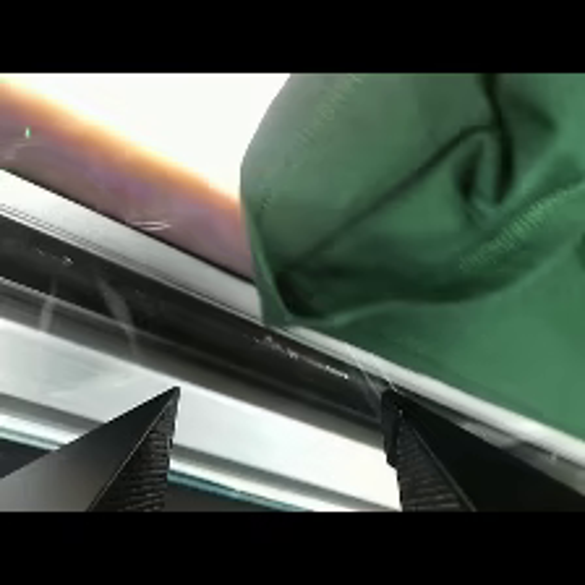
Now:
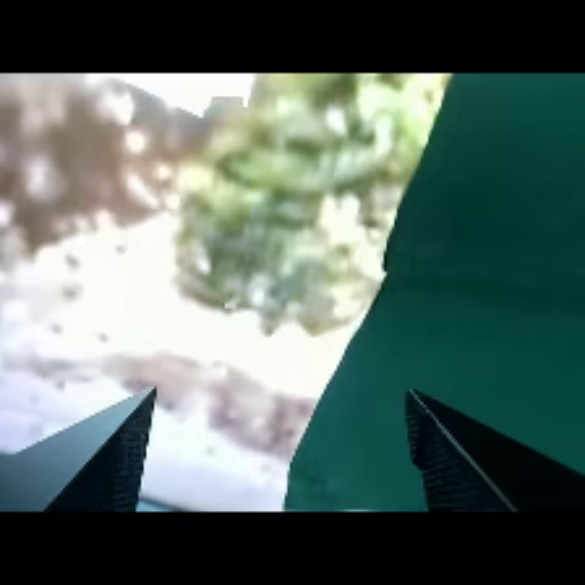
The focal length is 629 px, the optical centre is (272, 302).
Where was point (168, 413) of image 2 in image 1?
out of view
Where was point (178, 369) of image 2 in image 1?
out of view
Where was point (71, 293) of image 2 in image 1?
out of view
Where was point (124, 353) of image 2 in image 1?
out of view
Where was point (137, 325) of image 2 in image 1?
out of view
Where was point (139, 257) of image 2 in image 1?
out of view
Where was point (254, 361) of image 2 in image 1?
out of view
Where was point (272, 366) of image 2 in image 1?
out of view
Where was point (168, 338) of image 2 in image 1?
out of view
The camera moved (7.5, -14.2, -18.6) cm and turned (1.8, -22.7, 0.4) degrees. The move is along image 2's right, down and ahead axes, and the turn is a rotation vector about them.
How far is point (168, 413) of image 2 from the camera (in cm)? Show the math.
Same point in image 1: out of view, so can't triangulate
Estimated depth ≈ 33.7 cm
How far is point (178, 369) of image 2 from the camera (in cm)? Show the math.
Same point in image 1: out of view, so can't triangulate
Estimated depth ≈ 32.2 cm
